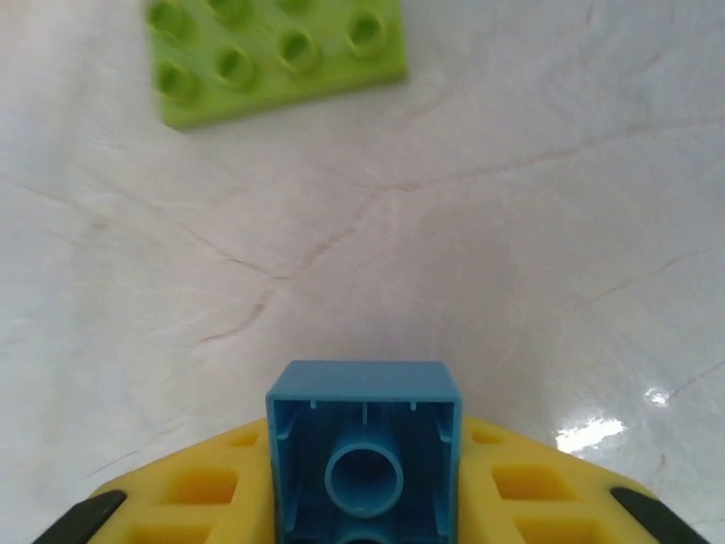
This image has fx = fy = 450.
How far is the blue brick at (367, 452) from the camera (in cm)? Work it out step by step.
True size ≈ 2.9 cm
Endpoints: (271, 452), (459, 452)
Size in the image = 459 - 271 = 188 px
Distance = focal length × true size / size in the image = 450 × 2.9 / 188 = 6.9 cm
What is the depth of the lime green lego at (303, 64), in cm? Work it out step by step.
True size ≈ 6.2 cm
Endpoints: (153, 64), (406, 64)
Size in the image = 406 - 153 = 253 px
Distance = focal length × true size / size in the image = 450 × 6.2 / 253 = 11.0 cm
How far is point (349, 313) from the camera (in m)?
0.115
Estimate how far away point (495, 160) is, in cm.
10.6
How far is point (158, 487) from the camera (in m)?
0.064
